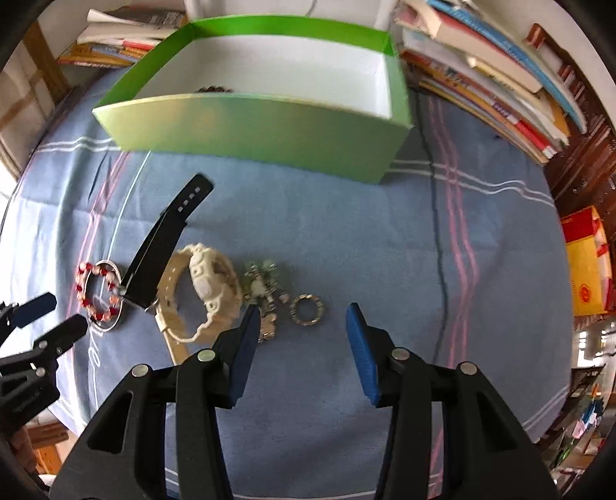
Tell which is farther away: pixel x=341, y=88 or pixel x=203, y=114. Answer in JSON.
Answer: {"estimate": "pixel x=341, y=88"}
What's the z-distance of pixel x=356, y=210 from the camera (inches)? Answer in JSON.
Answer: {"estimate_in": 7.4}
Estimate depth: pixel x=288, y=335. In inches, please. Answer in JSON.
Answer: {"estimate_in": 6.1}
